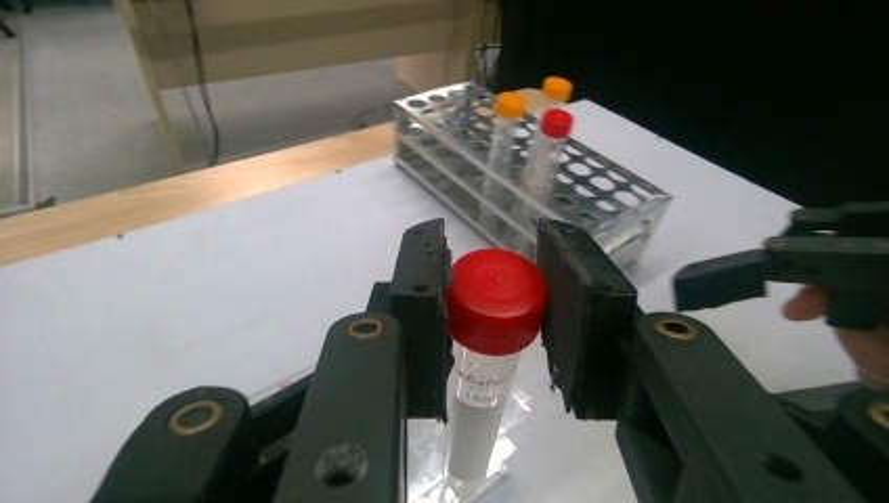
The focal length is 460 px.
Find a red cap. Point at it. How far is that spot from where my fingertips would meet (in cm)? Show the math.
Where the fingertips would meet: at (485, 277), depth ≈ 11.2 cm
Red cap: at (497, 288), depth ≈ 9.4 cm
Ahead = object depth − fingertip depth = 9.4 − 11.2 = -1.8 cm
Right of the fingertips ≈ 0.1 cm
Down from the fingertips ≈ 0.1 cm
Distance = √(ahead² + right² + down²) = √((-1.8)² + 0.1² + 0.1²) = 1.8 cm
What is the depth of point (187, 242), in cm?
37.2
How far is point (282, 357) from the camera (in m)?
0.299
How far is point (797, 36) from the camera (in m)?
0.880
